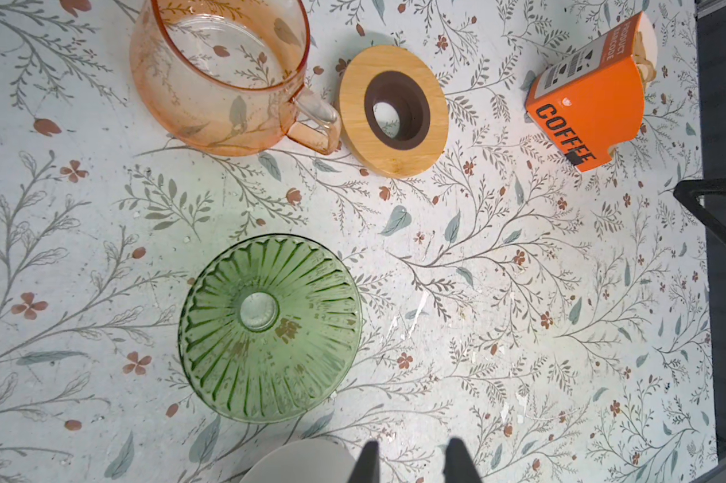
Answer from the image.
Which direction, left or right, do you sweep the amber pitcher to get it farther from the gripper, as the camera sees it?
Left.

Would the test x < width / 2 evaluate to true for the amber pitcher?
Yes.

